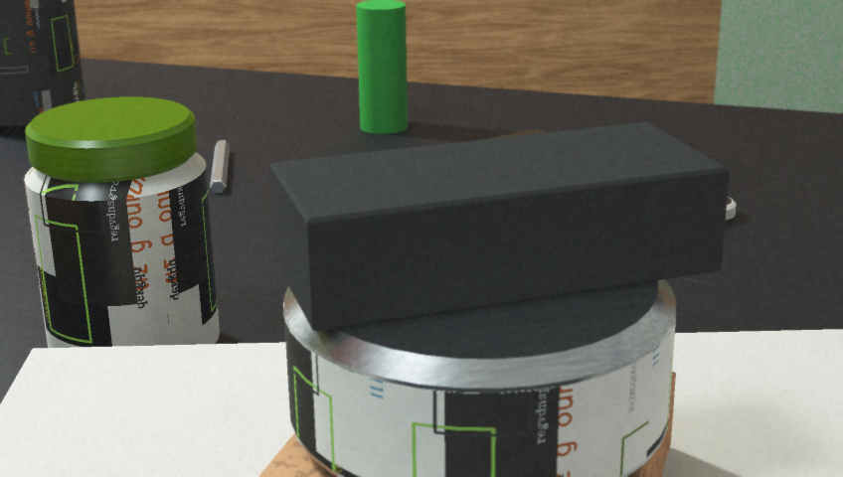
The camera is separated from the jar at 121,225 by 42cm.
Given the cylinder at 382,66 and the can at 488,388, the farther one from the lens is the cylinder.
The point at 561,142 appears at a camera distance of 28cm.
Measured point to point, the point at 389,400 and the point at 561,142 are 8cm apart.
